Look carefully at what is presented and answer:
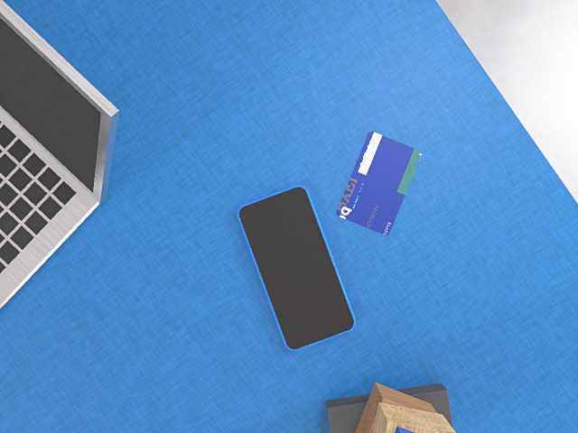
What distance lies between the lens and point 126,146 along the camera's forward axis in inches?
25.90

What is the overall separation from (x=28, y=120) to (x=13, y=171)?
2.43 inches

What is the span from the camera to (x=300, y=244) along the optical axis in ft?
2.134

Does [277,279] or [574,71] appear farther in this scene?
[574,71]

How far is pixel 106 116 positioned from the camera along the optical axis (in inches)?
18.98

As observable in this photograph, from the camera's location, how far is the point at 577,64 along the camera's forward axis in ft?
4.705

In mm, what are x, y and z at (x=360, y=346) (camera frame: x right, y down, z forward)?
(68, 123, 660)

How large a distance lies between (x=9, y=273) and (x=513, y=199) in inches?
18.73

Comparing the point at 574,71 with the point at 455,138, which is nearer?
the point at 455,138

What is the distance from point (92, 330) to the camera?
2.164 ft

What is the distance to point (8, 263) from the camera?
64.6cm

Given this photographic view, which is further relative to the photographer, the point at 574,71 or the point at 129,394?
the point at 574,71

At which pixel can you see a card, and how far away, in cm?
(378, 183), 65.7 cm

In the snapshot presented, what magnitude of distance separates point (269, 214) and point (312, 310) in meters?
0.099

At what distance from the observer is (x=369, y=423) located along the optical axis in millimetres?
591

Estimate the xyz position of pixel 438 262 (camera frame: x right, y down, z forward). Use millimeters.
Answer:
(141, 43, 659)

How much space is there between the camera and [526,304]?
65.9 centimetres

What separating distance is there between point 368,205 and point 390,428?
8.47 inches
